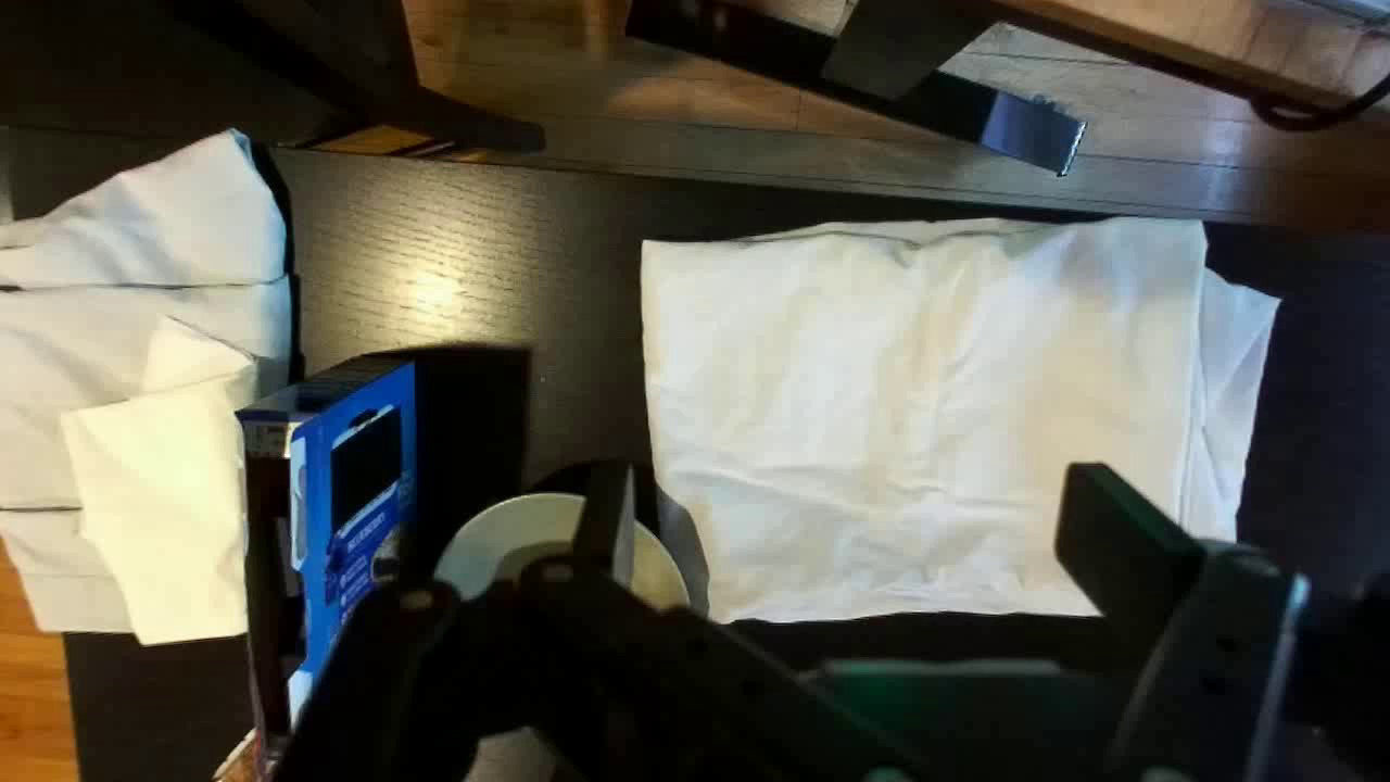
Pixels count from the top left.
Question: Planning a pinch grasp on the white cloth: how wide is it?
Answer: The real width of the white cloth is roughly 0.248 meters.

Question: Estimate depth: the white cloth.
Answer: The distance between the lens and the white cloth is 0.495 meters.

Question: How much length does the white cloth have?
Answer: The longest side of the white cloth is approximately 0.371 meters.

